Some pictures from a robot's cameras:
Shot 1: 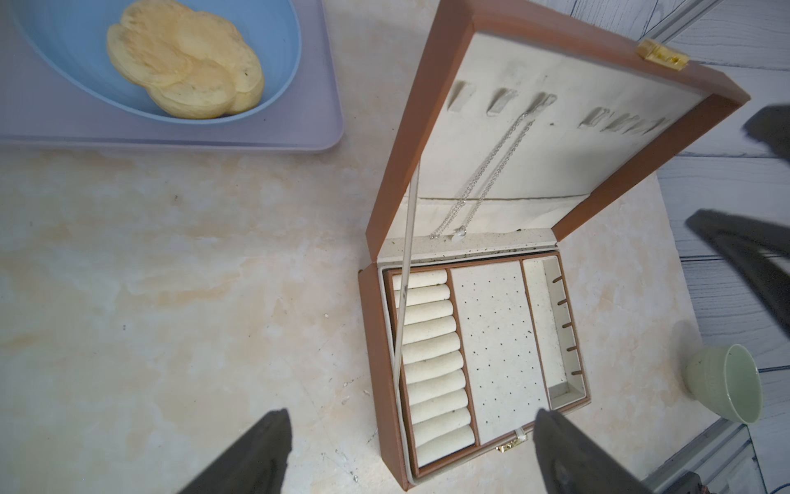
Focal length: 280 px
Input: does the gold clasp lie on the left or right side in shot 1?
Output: right
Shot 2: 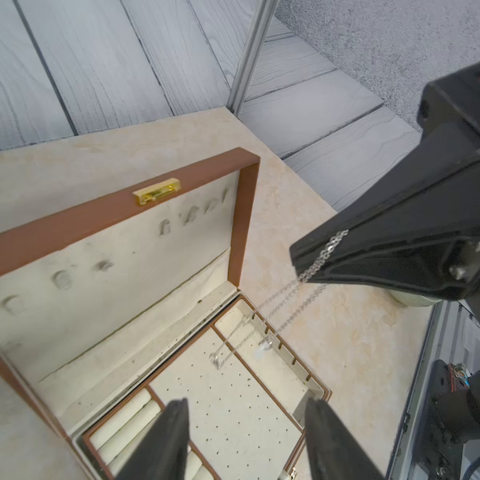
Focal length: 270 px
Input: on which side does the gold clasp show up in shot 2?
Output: left
